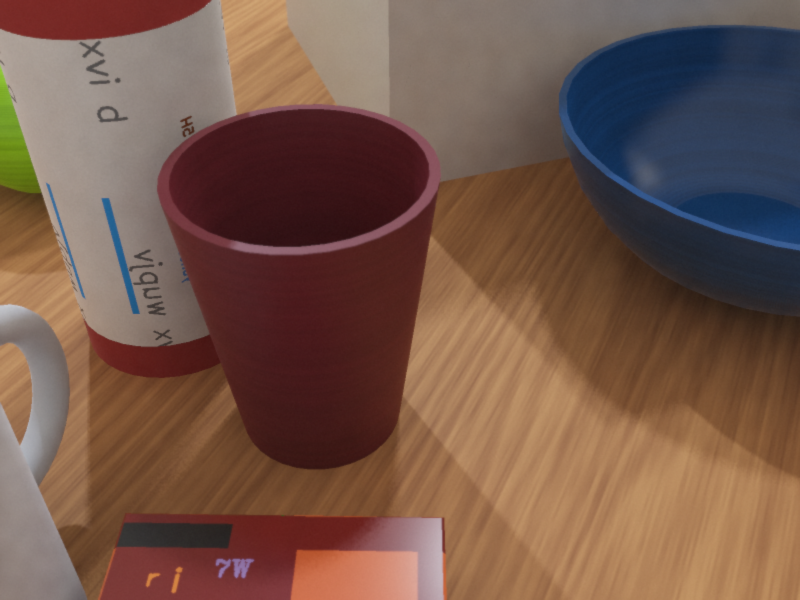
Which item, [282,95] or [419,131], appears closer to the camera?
[419,131]

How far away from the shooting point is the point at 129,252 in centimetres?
26.1

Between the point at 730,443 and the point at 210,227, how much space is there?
0.176 meters

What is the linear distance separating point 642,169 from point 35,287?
259 millimetres

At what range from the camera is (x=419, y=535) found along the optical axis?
0.710 ft

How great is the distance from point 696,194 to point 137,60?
251mm

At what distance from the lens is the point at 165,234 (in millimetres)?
260

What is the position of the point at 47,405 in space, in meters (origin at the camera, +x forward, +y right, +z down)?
(0.241, -0.100, 0.030)

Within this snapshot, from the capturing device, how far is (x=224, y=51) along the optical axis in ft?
0.828

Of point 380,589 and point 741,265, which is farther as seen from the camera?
point 741,265

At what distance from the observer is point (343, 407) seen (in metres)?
0.244

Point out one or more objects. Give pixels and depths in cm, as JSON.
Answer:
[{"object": "cup", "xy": [315, 304], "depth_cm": 21.0}]

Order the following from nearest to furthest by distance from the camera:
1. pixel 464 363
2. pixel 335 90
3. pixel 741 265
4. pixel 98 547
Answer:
1. pixel 98 547
2. pixel 741 265
3. pixel 464 363
4. pixel 335 90

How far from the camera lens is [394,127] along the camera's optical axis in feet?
0.800

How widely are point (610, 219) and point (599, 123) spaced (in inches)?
3.04

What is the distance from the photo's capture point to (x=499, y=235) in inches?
14.17

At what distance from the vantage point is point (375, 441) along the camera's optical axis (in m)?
0.267

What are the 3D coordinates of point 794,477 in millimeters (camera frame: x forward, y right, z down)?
(262, 122, 55)
